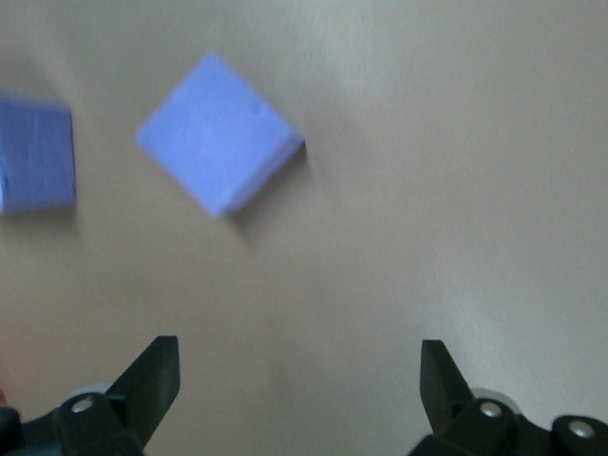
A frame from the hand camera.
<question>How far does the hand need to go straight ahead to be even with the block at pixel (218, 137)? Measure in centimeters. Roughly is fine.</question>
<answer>5</answer>
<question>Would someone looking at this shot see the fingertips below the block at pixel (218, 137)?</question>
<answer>yes</answer>
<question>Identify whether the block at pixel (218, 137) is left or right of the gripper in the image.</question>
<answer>left</answer>
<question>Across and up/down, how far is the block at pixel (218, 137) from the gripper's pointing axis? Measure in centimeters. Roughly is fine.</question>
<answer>4 left, 9 up</answer>
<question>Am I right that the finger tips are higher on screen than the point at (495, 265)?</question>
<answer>no</answer>
